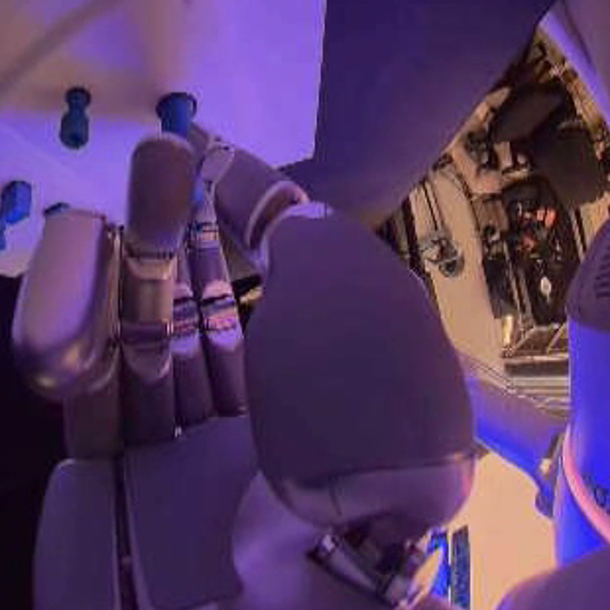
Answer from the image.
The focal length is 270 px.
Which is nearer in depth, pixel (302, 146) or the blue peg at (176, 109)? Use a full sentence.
Between the blue peg at (176, 109) and pixel (302, 146), the nearer to the camera turns out to be the blue peg at (176, 109).
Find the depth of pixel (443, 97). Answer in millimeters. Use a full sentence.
From the viewpoint of this photo, pixel (443, 97) is 186 millimeters away.
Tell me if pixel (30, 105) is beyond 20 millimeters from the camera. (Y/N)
Y
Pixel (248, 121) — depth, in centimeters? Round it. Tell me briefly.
Pixel (248, 121) has a depth from the camera of 14 centimeters.
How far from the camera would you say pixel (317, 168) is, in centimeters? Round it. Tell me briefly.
Pixel (317, 168) sits 24 centimeters from the camera.
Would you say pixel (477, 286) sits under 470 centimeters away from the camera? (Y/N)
Y
